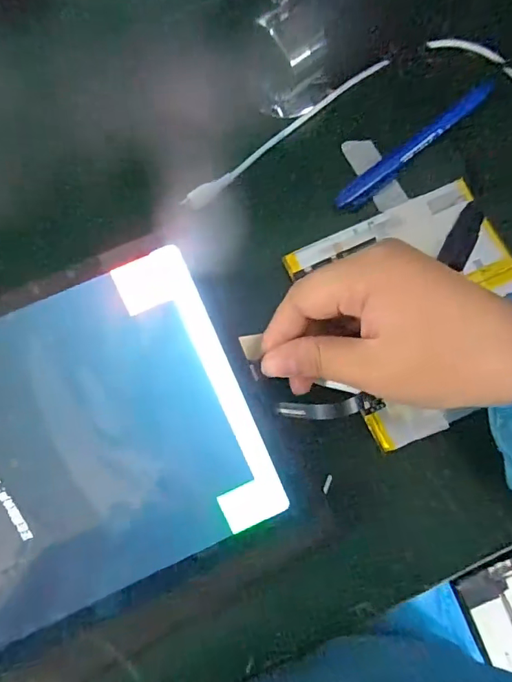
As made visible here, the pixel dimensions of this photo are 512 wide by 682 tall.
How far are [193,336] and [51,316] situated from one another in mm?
60

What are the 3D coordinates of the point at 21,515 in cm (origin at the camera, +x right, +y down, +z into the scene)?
(-10.4, 7.8, 21.1)

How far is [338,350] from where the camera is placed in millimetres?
202

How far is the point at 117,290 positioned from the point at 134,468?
8.2cm

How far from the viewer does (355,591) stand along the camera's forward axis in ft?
0.81

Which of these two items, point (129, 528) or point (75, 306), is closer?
point (75, 306)

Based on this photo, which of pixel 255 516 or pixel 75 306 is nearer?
pixel 75 306

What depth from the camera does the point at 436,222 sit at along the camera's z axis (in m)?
0.29

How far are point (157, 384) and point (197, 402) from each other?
0.066 ft

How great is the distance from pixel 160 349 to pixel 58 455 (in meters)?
0.07

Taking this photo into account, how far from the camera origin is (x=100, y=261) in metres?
0.20

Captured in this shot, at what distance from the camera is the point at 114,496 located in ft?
0.72

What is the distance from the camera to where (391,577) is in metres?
0.25

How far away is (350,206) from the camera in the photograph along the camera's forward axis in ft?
0.97

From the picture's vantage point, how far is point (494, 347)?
181 millimetres

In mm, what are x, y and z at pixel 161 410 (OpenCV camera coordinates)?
(-43, 32, 217)

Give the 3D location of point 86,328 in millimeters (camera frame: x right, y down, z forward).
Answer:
(-72, -5, 203)

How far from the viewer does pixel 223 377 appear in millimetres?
217

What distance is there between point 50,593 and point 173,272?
0.16 metres

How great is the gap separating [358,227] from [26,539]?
0.797 feet
